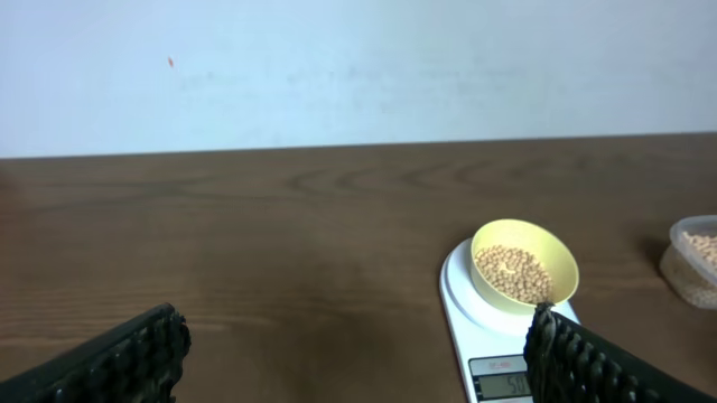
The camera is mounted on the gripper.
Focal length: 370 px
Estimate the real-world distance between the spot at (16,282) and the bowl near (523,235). 642 millimeters
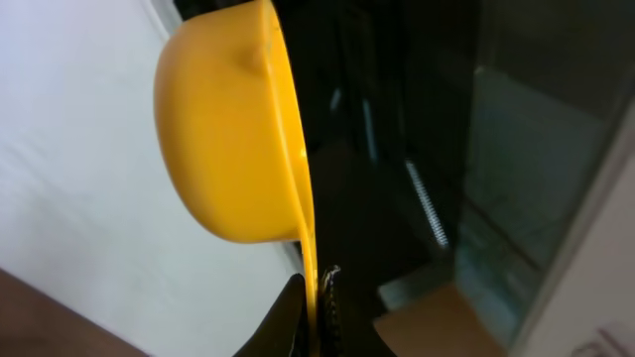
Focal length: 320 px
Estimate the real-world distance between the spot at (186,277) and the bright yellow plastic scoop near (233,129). 608 millimeters
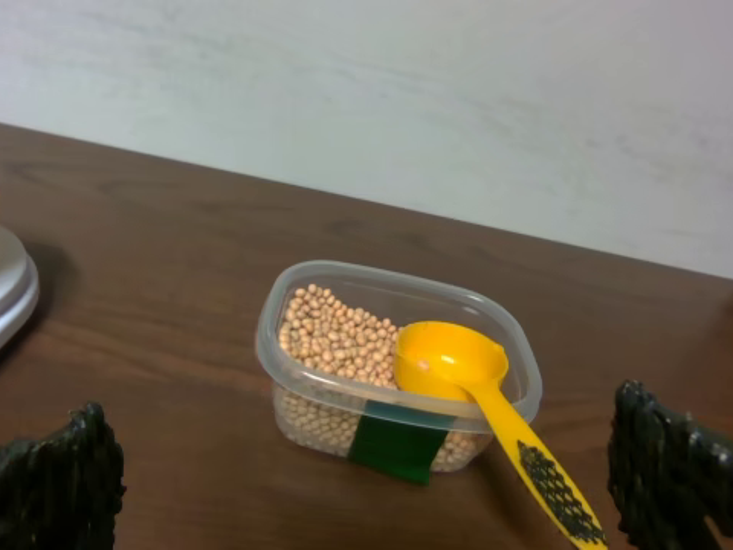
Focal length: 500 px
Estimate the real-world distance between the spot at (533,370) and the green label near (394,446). 90 millimeters
